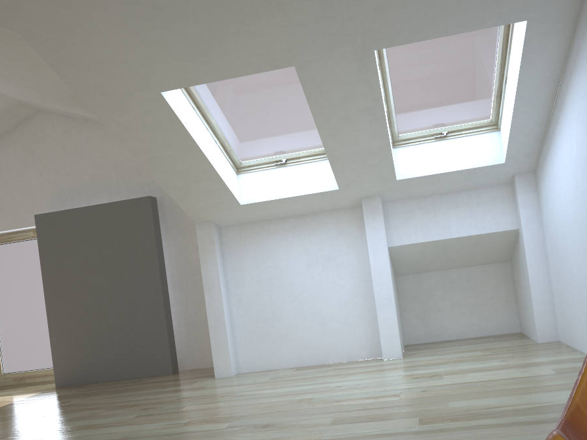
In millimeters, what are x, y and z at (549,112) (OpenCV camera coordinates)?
(2179, -913, 4971)

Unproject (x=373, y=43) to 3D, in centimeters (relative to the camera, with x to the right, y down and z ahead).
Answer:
(56, -124, 420)

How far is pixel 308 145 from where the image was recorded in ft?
19.5

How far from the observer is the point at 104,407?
5.43 meters

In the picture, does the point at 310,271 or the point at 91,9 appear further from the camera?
the point at 310,271

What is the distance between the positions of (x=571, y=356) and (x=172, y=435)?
328cm

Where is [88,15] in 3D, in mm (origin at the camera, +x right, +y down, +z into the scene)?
(-1299, -1293, 3916)

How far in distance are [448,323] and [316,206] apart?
2185 millimetres

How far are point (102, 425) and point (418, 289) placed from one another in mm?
3906

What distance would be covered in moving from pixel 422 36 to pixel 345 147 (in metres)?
1.39

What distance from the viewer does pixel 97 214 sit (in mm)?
7555

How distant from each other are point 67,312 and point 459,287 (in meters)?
4.92

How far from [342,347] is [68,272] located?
3.73 m

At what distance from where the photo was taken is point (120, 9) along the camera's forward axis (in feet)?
12.7

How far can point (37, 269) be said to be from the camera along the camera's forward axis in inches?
326

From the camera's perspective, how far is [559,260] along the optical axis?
525 centimetres

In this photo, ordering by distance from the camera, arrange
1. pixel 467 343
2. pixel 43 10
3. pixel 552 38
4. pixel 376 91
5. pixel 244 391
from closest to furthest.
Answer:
pixel 43 10 < pixel 552 38 < pixel 376 91 < pixel 244 391 < pixel 467 343

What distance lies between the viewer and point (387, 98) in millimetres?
5294

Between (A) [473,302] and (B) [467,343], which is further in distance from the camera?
(A) [473,302]

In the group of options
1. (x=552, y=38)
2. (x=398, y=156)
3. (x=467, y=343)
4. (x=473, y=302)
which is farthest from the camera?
(x=473, y=302)

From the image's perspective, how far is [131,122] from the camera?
4904 mm

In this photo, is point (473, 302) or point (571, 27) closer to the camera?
point (571, 27)

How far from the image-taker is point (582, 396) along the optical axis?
1.53 metres
